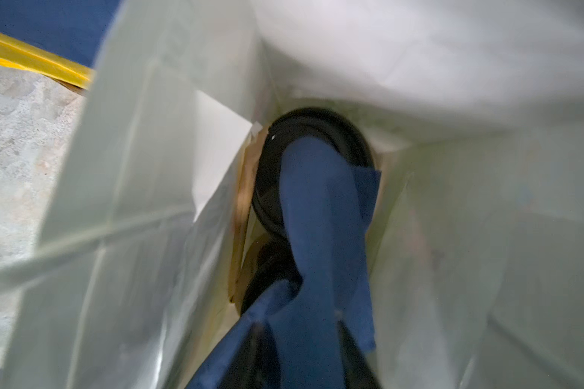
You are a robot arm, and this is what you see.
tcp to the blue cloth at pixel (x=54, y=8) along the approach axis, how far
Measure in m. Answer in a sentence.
Moving straight along its axis, the tool tip reaches the level of the blue cloth at pixel (x=54, y=8) after 0.215 m.

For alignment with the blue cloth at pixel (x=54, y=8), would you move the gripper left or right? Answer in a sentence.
Measured against the claw, the blue cloth at pixel (x=54, y=8) lies left.

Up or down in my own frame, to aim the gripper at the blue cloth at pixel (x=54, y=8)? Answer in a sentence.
In the gripper frame, pointing straight at the blue cloth at pixel (x=54, y=8) requires the gripper to move up.

